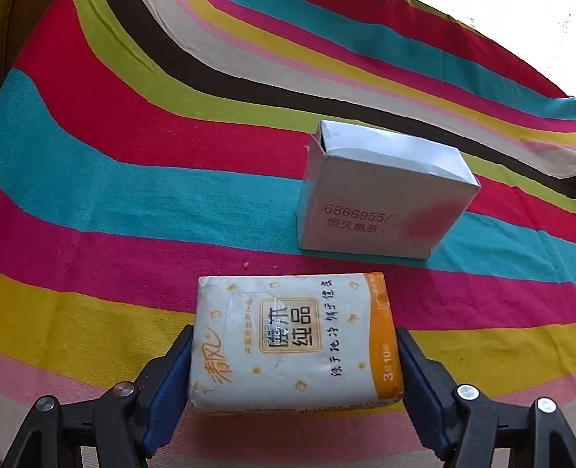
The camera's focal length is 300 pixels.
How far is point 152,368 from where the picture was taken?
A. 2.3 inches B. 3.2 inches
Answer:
B.
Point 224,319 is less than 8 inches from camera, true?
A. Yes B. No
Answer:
A.
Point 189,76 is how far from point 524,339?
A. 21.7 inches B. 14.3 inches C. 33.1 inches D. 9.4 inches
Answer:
B.
